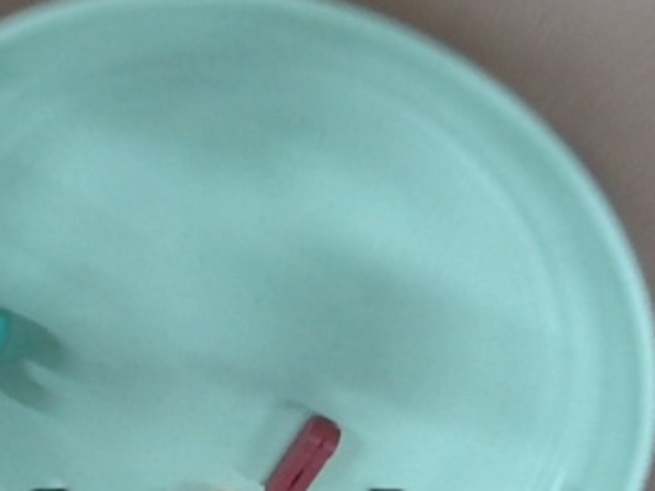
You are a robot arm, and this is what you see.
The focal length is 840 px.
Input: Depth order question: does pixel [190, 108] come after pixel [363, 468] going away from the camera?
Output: No.
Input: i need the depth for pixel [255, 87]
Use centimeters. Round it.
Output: 18 cm.
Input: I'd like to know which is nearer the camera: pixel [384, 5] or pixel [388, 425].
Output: Pixel [384, 5].
